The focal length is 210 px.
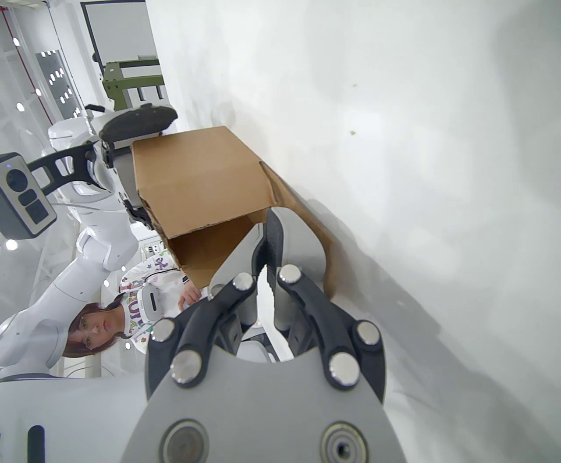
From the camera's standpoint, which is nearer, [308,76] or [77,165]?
[308,76]

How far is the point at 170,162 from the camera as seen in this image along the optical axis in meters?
0.139

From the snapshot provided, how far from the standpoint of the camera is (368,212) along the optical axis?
0.072 meters

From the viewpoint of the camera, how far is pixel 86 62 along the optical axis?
14.462ft

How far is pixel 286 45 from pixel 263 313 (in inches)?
13.62

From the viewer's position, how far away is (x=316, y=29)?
0.065m

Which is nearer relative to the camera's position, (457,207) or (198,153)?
(457,207)

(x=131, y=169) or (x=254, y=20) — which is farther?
(x=131, y=169)

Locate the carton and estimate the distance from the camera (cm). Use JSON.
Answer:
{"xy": [197, 175], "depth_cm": 13.2}

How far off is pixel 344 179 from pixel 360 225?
0.060 feet

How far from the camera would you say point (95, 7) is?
946 mm

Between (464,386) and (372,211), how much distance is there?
0.060 metres

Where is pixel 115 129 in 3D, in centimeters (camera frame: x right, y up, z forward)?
(-10.9, 6.2, 13.8)

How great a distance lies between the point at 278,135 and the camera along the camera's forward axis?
110 millimetres

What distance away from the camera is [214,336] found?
67 mm

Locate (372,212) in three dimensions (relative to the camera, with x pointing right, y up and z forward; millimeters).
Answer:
(33, 2, 70)

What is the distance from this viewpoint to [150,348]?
0.206 feet

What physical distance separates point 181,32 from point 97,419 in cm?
59.8
